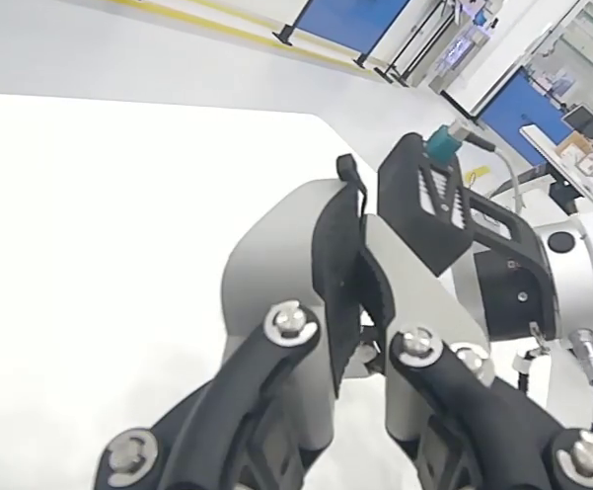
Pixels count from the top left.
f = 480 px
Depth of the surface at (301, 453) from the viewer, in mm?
It's about 102 mm away.
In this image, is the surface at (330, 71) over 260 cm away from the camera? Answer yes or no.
Yes
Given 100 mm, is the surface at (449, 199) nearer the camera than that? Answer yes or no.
No
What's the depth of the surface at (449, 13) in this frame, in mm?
That's 4490 mm.
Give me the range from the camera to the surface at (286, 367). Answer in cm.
8.7 cm or so.
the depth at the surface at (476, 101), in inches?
The camera is 192.5 in from the surface at (476, 101).
